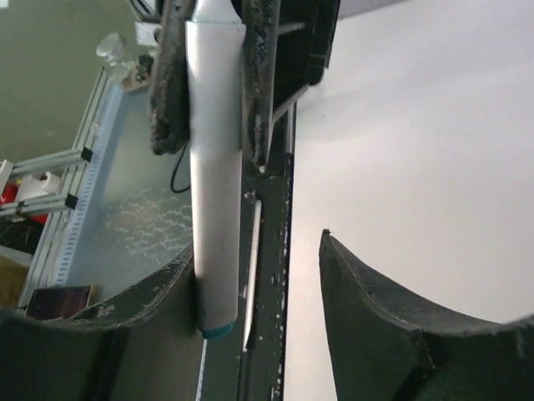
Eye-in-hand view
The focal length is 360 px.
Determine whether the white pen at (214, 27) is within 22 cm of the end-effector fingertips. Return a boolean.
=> True
